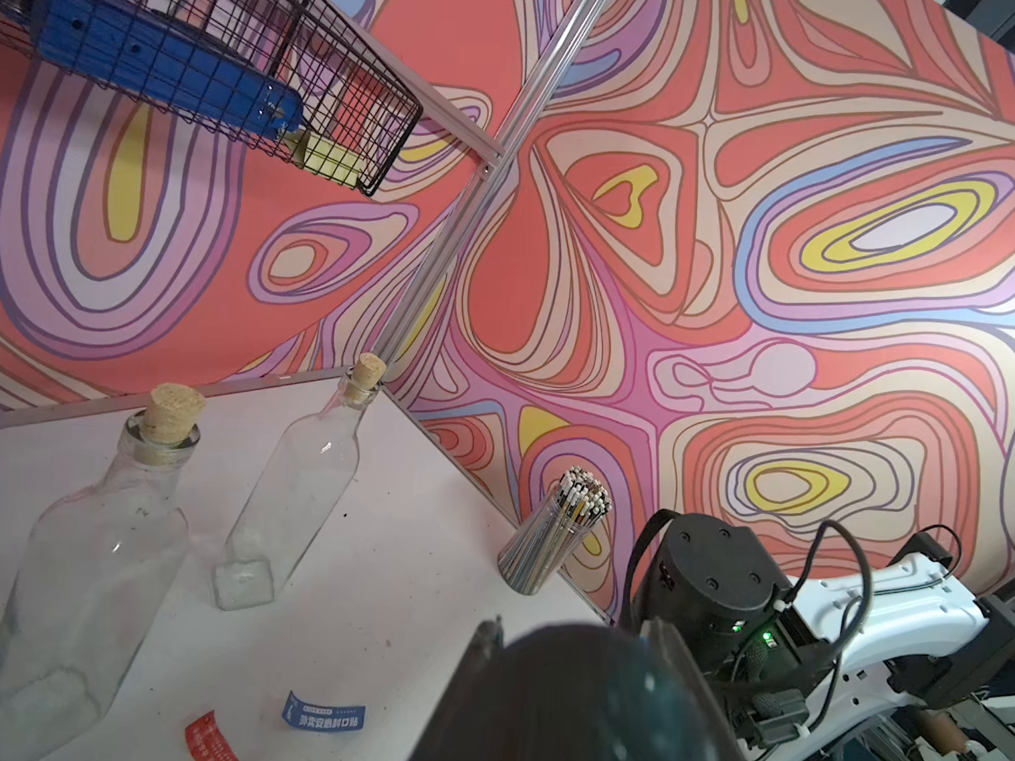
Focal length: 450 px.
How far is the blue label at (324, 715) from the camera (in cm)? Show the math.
True span ~ 7.0 cm
Endpoints: (284, 708), (363, 723)
Span in the image = sqrt((363 - 284)**2 + (723 - 708)**2) = 80 px
Distance = focal length * true span / span in the image = 450 * 7.0 / 80 = 39.4 cm
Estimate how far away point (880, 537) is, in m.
0.689
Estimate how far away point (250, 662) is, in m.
0.408
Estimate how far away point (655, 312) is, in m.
0.746
